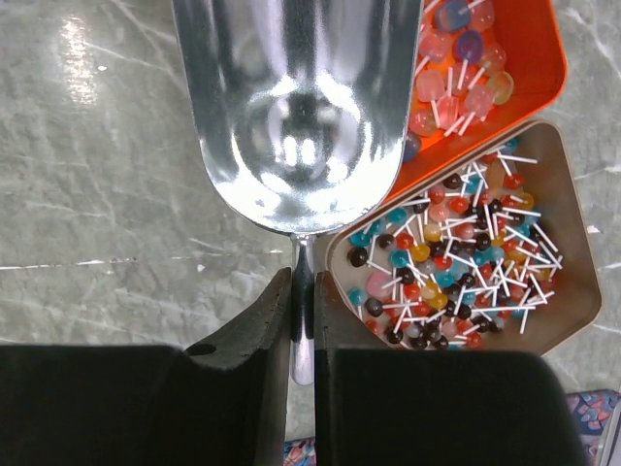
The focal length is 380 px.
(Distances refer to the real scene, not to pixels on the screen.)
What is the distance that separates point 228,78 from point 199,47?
1.0 cm

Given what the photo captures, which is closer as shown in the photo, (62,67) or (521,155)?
(62,67)

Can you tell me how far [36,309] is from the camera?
25.9cm

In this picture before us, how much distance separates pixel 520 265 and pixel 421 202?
11.5 centimetres

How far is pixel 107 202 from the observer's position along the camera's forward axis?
9.94 inches

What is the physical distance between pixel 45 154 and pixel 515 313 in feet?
1.267

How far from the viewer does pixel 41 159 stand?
237 millimetres

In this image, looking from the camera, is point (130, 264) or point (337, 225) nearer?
point (337, 225)

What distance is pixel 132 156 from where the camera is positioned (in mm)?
249

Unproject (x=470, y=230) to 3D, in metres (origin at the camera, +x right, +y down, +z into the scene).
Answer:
(0.124, -0.001, 0.311)

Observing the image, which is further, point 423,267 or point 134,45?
point 423,267

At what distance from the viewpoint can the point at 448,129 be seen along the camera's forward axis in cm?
28.5

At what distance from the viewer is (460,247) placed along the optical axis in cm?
31.4

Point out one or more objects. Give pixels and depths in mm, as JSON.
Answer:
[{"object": "orange tin", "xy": [532, 60], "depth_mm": 262}, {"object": "empty silver scoop", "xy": [295, 108], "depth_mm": 105}, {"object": "tan tin", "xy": [466, 258], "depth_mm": 319}]

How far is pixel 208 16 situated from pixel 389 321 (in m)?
0.277

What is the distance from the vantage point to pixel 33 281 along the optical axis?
9.99 inches

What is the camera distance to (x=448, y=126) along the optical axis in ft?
0.935

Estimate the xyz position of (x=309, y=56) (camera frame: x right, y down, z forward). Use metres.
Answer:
(-0.002, -0.045, 0.099)
